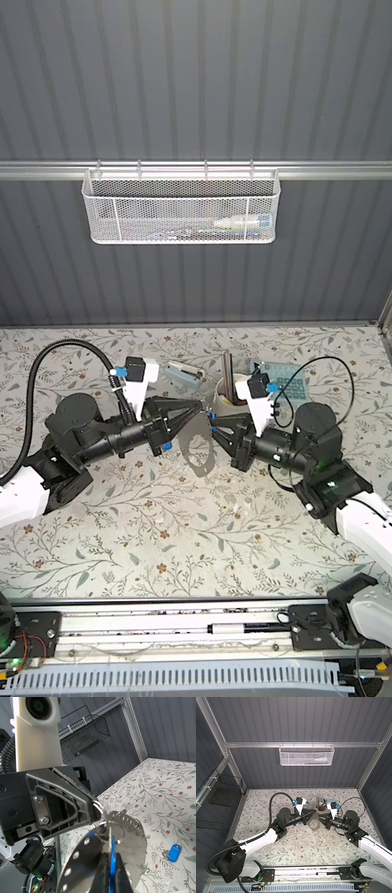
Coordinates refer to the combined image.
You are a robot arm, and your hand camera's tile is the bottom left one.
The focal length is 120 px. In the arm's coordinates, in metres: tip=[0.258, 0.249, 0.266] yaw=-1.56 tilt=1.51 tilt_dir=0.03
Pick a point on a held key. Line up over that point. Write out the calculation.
Held key: at (112, 853)
Going straight down, the gripper lands at: (110, 859)
Gap right in the image ~ 0.008 m
Gap up in the image ~ -0.007 m (measured in the arm's xy plane; from this camera angle, the point appears above the landing spot)
Image right, in the arm's axes = (cos(yaw), sin(yaw)) = (cos(-1.56), sin(-1.56)) = (0.011, -1.000)
Image up, in the arm's axes = (-sin(yaw), cos(yaw)) = (1.000, 0.011)
Move = gap right * image right + gap up * image up = 0.008 * (0.011, -1.000) + (-0.007) * (1.000, 0.011) = (-0.007, -0.008) m
New position = tip + move = (0.258, 0.249) + (-0.007, -0.008) = (0.251, 0.241) m
Length of the move = sqrt((-0.007)**2 + (-0.008)**2) = 0.011 m
Lined up already (within 0.02 m)? 0.011 < 0.02, so yes
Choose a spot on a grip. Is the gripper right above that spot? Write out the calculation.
Grip: at (93, 799)
Going straight down, the gripper lands at: (110, 859)
Gap right in the image ~ 0.008 m (measured in the arm's xy plane; from this camera angle, the point appears left of the landing spot)
Gap up in the image ~ 0.010 m
Image right, in the arm's axes = (cos(yaw), sin(yaw)) = (cos(-1.56), sin(-1.56)) = (0.011, -1.000)
Image up, in the arm's axes = (-sin(yaw), cos(yaw)) = (1.000, 0.011)
Move = gap right * image right + gap up * image up = 0.008 * (0.011, -1.000) + 0.010 * (1.000, 0.011) = (0.010, -0.008) m
New position = tip + move = (0.258, 0.249) + (0.010, -0.008) = (0.268, 0.241) m
Length of the move = sqrt(0.010**2 + (-0.008)**2) = 0.013 m
Lined up (within 0.02 m)? 0.013 < 0.02, so yes
